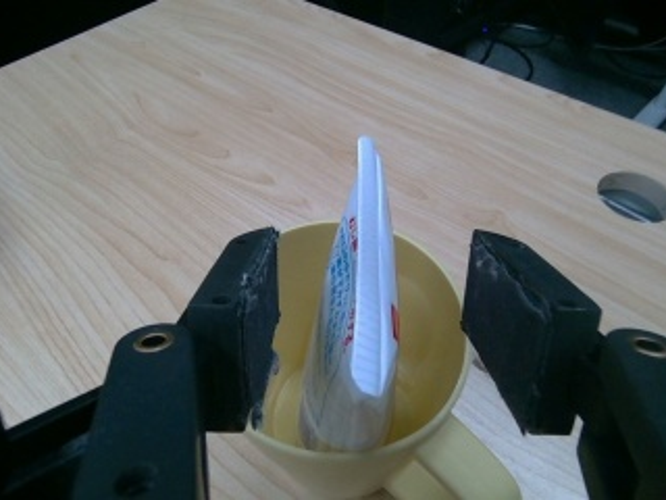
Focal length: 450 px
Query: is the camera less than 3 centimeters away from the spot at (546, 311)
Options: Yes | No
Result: No
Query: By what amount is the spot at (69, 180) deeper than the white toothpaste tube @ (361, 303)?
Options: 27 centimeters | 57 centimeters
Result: 27 centimeters
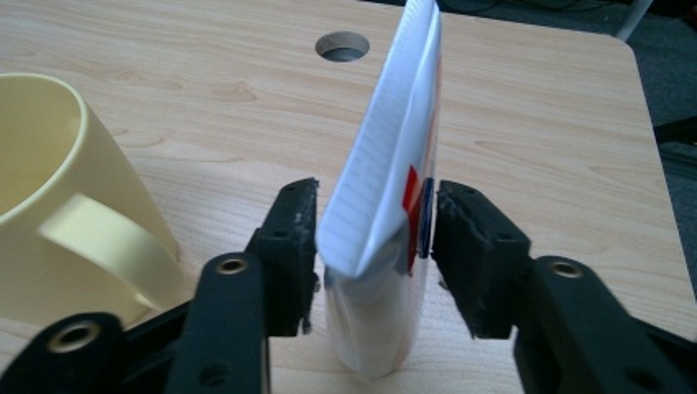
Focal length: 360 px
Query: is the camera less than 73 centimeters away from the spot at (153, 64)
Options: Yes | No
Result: Yes
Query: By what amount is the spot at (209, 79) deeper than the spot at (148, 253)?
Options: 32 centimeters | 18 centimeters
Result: 18 centimeters
